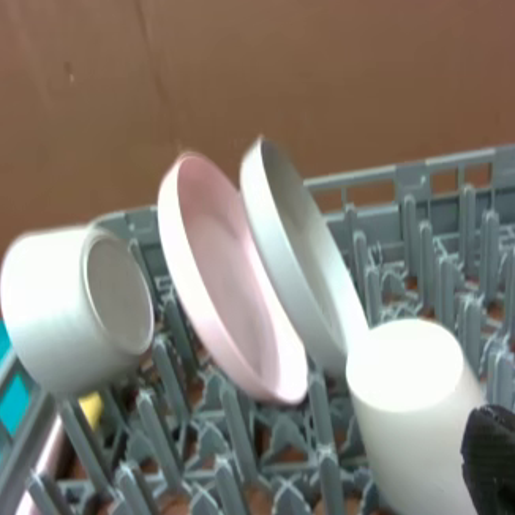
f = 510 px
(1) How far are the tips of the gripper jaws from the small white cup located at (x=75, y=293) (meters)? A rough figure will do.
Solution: 0.22
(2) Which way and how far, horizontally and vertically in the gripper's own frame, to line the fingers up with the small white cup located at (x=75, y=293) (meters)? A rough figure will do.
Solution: left 0.09, then down 0.08
